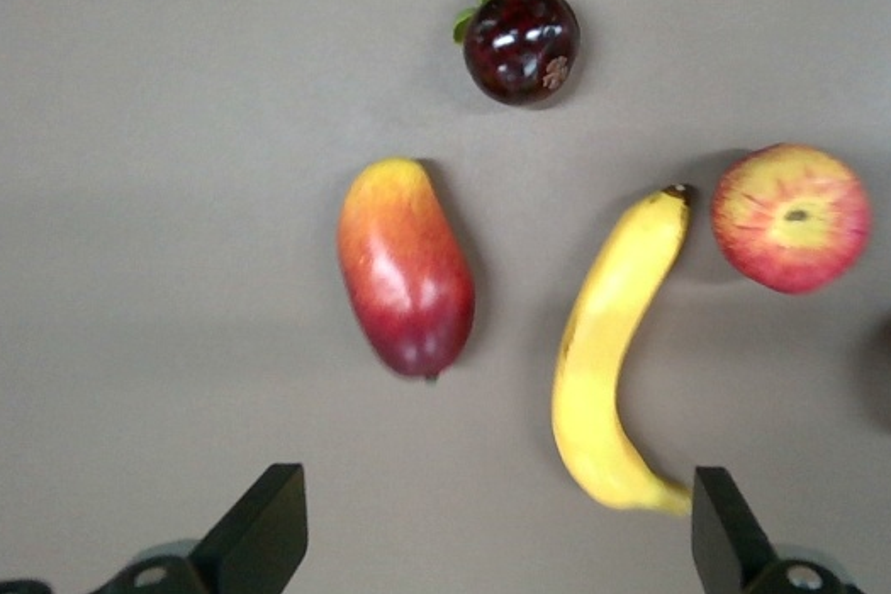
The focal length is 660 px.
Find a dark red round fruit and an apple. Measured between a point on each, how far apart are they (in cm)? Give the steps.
Dark red round fruit: at (521, 39), depth ~ 32.0 cm
Apple: at (790, 202), depth ~ 30.7 cm
Difference in the image plane ~ 14.9 cm
Depth difference = 32.0 - 30.7 = 1.3 cm
Total distance = sqrt(difference in the image plane**2 + depth difference**2) = sqrt(14.9**2 + 1.3**2) = 15.0 cm
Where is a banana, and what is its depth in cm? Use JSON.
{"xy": [638, 253], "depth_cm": 34.4}
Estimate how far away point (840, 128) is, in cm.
35.9
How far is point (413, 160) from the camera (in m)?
0.384
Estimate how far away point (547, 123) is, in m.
0.374
